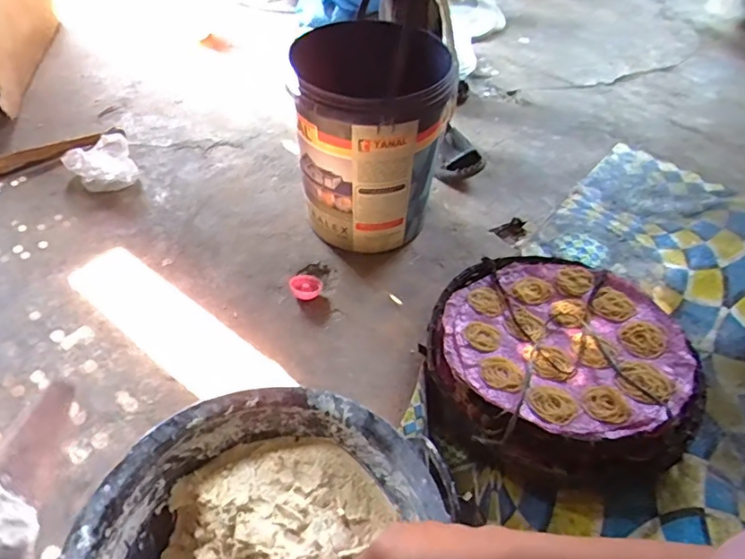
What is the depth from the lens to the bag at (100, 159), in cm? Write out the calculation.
Edge pixels: (65, 168), (126, 138)
True span across the line of sight ≈ 15.8 cm
Span in pixels = √((126 − 65)² + (168 − 138)²) = 68 px
Focal length ≈ 550 px
Distance = focal length × true span ÷ span in pixels = 550 × 15.8 ÷ 68 = 127.8 cm
